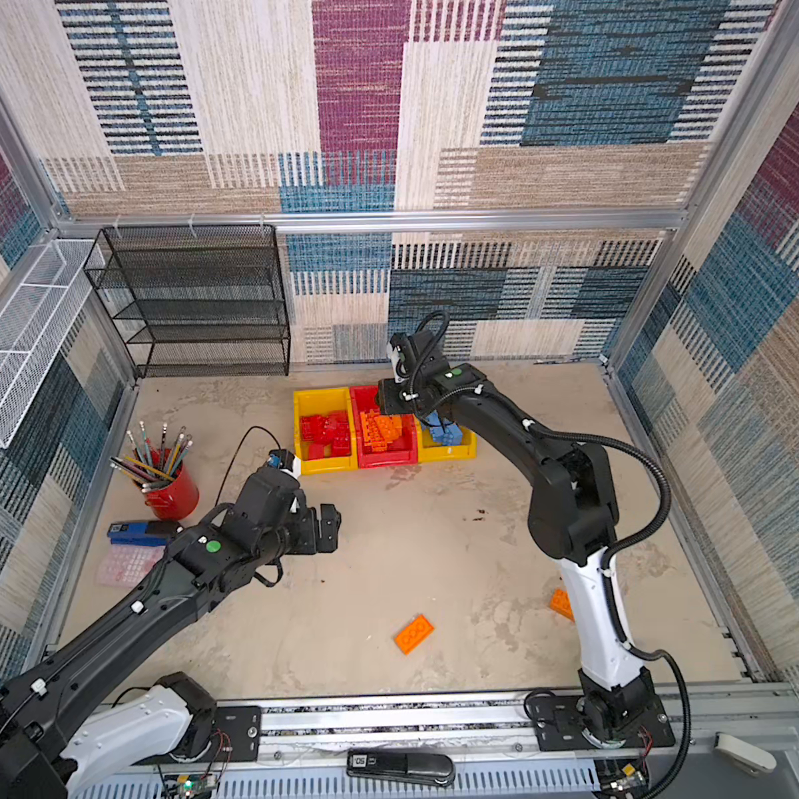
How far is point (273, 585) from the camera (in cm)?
65.8
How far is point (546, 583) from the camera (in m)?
0.894
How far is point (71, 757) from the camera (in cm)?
47.1
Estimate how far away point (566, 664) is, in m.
0.814
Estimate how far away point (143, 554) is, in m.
0.917
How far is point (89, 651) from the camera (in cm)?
45.1
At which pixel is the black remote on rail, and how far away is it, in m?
(399, 766), 0.677 m
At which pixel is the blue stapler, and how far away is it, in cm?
(129, 533), 92.4 cm
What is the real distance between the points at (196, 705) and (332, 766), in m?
0.233
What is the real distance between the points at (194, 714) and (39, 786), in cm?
25.9
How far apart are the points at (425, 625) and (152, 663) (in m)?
0.481
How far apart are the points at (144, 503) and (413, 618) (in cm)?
52.0
